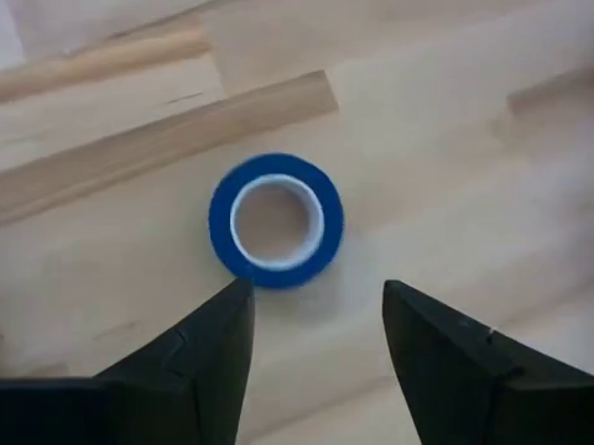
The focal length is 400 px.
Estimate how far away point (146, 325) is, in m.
0.21
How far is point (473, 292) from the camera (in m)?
0.25
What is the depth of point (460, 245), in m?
0.25
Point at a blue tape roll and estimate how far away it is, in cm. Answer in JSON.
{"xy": [277, 168], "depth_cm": 20.3}
